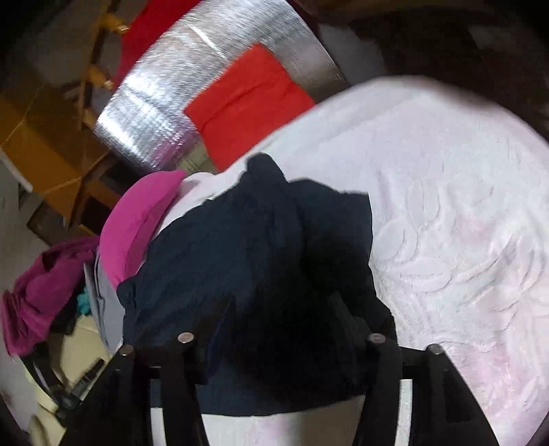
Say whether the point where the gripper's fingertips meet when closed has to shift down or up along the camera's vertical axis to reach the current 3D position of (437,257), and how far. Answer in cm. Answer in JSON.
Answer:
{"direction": "up", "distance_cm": 2.2}

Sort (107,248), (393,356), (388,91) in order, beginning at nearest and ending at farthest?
(393,356)
(388,91)
(107,248)

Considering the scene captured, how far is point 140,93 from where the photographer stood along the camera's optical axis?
22.00 inches

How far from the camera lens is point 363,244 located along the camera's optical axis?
183 mm

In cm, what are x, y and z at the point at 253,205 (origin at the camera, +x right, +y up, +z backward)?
(-2.8, 4.1, -24.1)

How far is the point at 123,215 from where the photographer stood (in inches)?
19.04

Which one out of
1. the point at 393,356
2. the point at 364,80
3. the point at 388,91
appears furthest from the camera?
the point at 364,80

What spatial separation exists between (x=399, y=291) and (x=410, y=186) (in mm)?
119

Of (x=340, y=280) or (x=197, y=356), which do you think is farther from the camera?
(x=340, y=280)

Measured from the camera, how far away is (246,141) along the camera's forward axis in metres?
0.569

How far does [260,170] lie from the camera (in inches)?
10.43

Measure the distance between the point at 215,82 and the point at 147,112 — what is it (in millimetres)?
333

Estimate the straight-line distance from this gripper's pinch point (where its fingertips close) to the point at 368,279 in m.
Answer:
0.079

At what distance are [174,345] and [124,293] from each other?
0.401 meters

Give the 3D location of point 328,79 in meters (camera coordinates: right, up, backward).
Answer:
(0.187, 0.601, -0.601)

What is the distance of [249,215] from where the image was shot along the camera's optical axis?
0.786 feet

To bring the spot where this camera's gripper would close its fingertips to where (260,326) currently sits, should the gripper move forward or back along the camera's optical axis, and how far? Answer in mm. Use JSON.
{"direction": "forward", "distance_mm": 36}

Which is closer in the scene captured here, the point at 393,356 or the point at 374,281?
the point at 393,356

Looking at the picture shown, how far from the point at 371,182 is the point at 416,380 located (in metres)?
0.223

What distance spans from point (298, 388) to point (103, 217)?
3.622 feet

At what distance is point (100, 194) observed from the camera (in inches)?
27.02

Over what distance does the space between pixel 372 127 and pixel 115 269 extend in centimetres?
68.6

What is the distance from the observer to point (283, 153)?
41.2cm

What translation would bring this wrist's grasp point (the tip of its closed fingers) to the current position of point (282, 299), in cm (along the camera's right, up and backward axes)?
(0.3, -1.2, -4.1)

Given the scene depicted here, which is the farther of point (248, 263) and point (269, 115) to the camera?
point (269, 115)

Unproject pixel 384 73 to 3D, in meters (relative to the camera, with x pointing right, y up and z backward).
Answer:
(0.421, 0.663, -0.559)

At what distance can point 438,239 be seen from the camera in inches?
5.95
